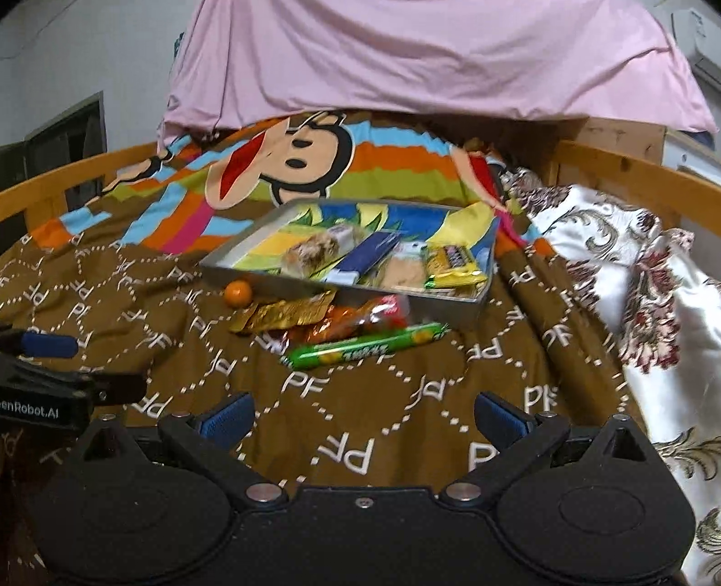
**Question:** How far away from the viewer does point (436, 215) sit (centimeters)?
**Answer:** Roughly 50.8 cm

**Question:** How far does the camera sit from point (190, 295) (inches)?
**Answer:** Roughly 14.7 in

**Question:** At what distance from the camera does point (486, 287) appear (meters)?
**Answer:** Roughly 0.304 m

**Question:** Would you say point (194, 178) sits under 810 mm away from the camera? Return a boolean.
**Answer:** True

